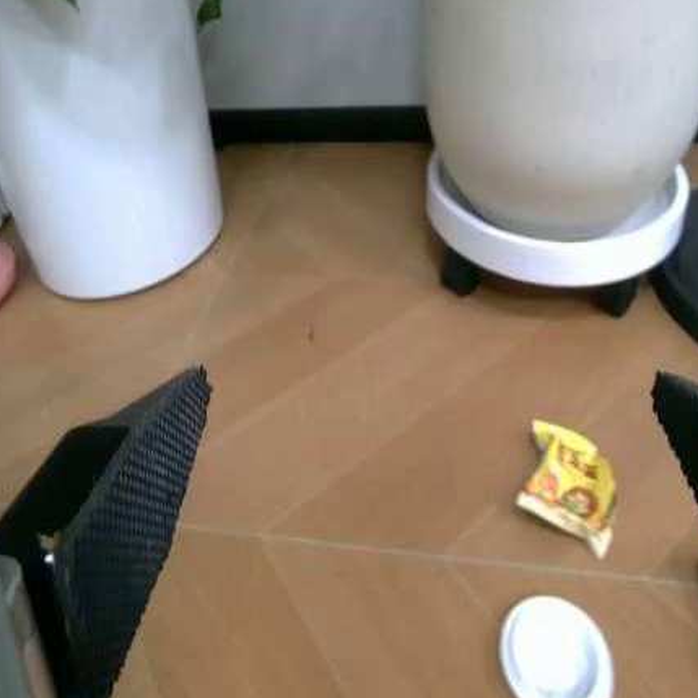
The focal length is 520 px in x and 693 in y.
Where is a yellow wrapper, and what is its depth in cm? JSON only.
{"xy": [568, 493], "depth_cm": 56.5}
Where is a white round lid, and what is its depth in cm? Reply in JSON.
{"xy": [558, 669], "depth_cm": 45.5}
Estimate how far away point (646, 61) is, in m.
0.572
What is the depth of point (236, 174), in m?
1.144
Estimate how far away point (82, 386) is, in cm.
75.0
